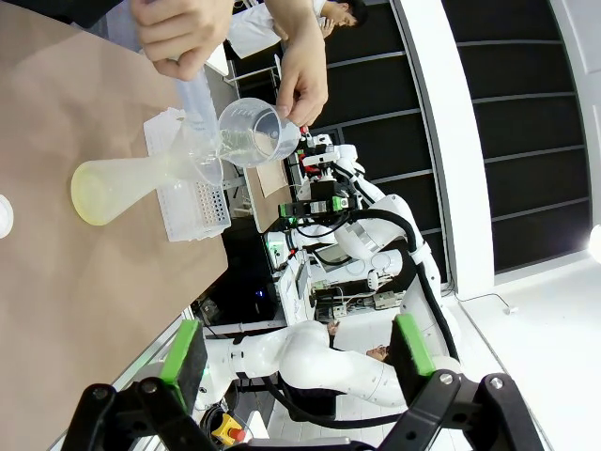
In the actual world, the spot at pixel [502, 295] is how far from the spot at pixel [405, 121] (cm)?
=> ~287.1 cm
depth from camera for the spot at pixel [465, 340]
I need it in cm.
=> It's about 350.5 cm away.
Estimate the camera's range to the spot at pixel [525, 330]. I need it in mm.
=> Looks like 3261 mm.
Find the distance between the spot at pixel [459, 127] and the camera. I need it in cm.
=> Close to 421.4 cm.
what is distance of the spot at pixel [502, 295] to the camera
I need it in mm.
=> Its depth is about 4134 mm.
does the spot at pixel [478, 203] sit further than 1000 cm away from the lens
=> No
